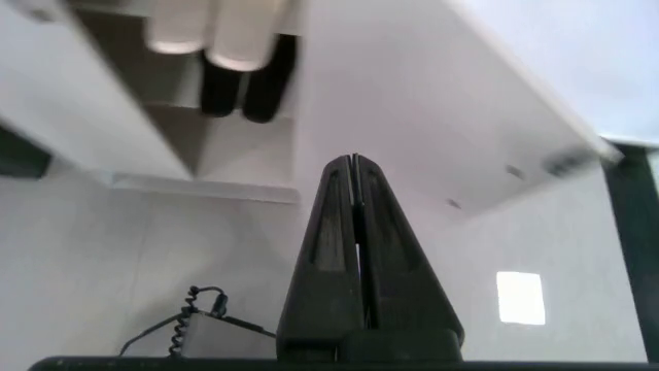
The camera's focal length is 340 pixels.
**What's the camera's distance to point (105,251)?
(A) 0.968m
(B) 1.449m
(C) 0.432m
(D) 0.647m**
(A) 0.968m

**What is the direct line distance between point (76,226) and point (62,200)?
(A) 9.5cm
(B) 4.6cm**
(A) 9.5cm

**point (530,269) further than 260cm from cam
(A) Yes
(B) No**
(B) No

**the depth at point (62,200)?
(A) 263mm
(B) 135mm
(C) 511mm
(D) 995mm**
(D) 995mm

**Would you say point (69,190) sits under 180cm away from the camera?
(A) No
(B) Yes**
(B) Yes

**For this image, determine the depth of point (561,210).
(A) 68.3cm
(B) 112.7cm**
(B) 112.7cm

